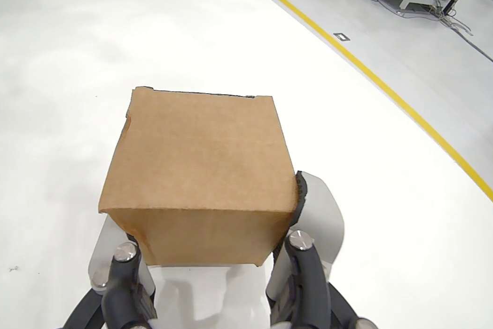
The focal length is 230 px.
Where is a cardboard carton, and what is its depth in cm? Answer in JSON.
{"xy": [197, 164], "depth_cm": 10.0}
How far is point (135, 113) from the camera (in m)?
0.115
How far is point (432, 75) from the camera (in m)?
1.857
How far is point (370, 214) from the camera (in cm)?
21.4
